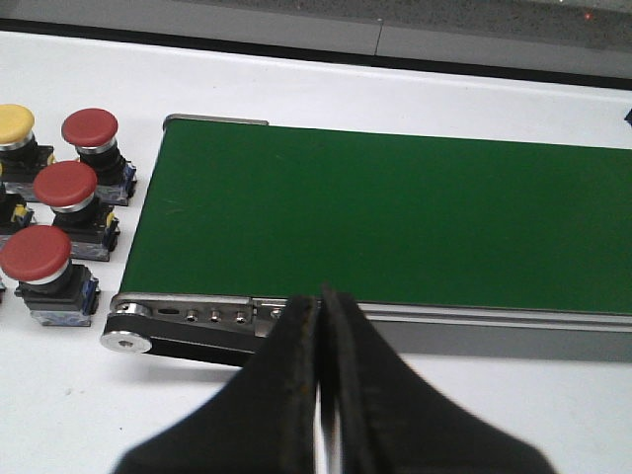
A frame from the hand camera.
Check whether the distance from the camera to the surface at (69, 107) is below 10 inches. No
The surface at (281, 374) and the surface at (372, 264): which one is nearer to the camera? Reply in plain English. The surface at (281, 374), it seems.
Estimate the distance between the camera and the surface at (563, 115). No need to be exact. Reply in plain English. The camera is 21 inches from the surface at (563, 115).
what is distance of the surface at (404, 406) to the camera
No need to be exact. Reply in plain English. Somewhere near 3 inches.
From where this photo was taken, how far away is the surface at (505, 321)? No need to be exact. Reply in plain English. I'd estimate 12 inches.
Camera-to-surface at (41, 233) range? No need to be exact. Reply in plain English. Maybe 12 inches.
